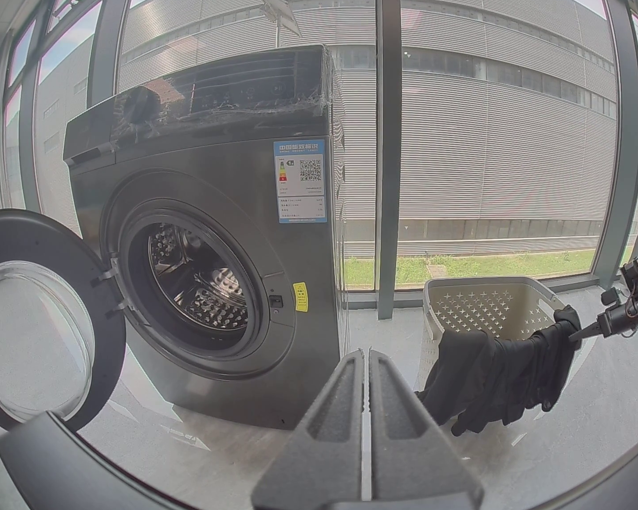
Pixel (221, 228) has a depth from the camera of 347mm.
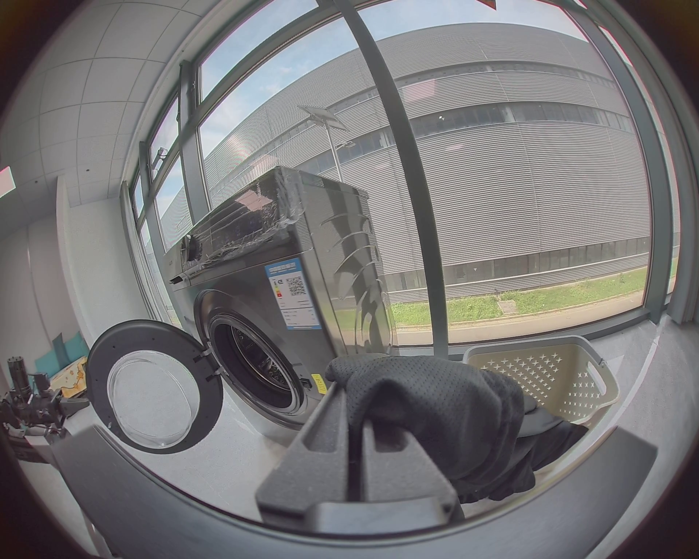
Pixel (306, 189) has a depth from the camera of 258mm.
